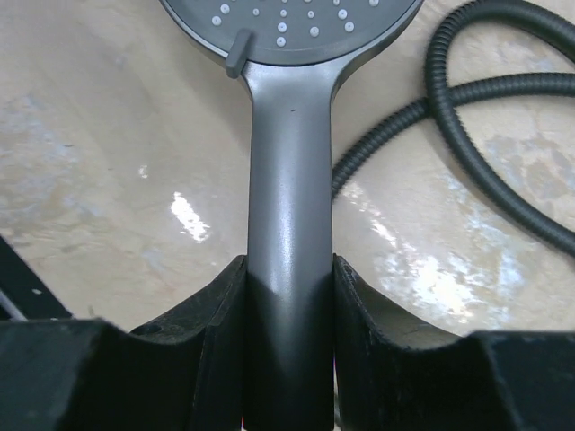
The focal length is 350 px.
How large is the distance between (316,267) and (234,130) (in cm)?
14.6

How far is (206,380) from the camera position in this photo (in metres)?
0.069

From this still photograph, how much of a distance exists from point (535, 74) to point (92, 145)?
11.42 inches

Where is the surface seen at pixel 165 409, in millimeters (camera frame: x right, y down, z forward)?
(-21, 30, 56)

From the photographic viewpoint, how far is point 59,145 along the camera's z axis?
0.794 feet

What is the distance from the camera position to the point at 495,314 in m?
0.231

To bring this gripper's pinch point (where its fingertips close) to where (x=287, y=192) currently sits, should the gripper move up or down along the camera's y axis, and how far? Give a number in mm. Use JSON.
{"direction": "up", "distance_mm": 28}

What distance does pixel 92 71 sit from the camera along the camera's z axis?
0.788 ft

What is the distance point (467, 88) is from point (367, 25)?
120 mm

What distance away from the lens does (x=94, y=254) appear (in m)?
0.242

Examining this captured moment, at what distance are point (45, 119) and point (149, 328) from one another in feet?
0.783

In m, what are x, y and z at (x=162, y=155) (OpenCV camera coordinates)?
(-0.090, -0.044, 0.239)

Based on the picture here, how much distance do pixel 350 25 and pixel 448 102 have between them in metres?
0.106

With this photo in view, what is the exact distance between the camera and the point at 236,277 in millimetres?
115

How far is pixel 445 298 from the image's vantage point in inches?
9.16

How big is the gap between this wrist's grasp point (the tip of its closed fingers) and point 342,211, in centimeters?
9.5

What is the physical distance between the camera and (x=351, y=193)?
234mm

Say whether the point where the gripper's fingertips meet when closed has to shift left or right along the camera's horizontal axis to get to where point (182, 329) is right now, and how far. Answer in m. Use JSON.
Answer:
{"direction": "left", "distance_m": 0.022}

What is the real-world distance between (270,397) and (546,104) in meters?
0.245

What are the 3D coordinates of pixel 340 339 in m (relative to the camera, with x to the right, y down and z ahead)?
(0.014, 0.037, 0.109)

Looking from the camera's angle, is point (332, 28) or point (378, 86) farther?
point (378, 86)

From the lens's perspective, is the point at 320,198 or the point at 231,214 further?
the point at 231,214

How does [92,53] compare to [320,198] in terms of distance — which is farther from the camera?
[92,53]

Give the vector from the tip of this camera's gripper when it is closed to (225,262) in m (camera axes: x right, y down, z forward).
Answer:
(-0.046, 0.010, 0.089)

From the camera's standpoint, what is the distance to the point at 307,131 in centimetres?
12.9
